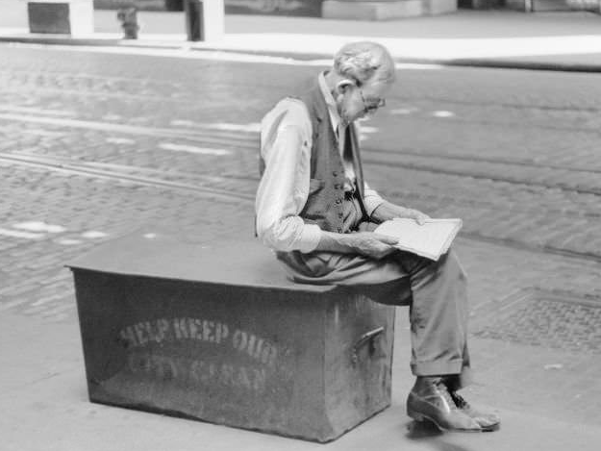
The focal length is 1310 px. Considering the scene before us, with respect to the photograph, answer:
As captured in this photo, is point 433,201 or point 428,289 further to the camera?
point 433,201

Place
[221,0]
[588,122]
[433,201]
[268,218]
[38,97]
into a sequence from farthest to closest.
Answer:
[221,0] > [38,97] > [588,122] > [433,201] > [268,218]

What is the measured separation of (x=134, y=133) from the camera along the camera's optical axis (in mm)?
12875

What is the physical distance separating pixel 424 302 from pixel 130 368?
4.09 ft

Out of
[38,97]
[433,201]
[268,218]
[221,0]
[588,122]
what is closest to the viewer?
[268,218]

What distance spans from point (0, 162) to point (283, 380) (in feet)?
23.7

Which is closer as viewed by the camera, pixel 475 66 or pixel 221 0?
pixel 475 66

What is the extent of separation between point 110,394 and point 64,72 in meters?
13.7

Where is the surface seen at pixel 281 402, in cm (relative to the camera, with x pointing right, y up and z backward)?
(-7, -65, -487)

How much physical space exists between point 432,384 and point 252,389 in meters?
0.67

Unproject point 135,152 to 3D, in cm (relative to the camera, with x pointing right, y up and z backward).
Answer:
(-147, 65, -1181)

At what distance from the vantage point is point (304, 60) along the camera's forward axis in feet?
63.9

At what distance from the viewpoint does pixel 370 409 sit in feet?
16.7

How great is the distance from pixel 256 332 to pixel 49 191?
5.67 m

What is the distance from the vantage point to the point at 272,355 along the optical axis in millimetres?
4824

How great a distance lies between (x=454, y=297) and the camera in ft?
15.4

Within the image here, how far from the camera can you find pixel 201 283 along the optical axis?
483 centimetres

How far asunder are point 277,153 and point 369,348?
0.90 m

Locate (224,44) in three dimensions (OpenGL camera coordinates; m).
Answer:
(-1.25, 2.98, -21.69)

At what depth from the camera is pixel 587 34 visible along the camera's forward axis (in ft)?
71.9

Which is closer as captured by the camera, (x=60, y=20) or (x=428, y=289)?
(x=428, y=289)

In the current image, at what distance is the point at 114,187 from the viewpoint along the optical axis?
10286 mm

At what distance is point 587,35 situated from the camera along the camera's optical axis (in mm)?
21726
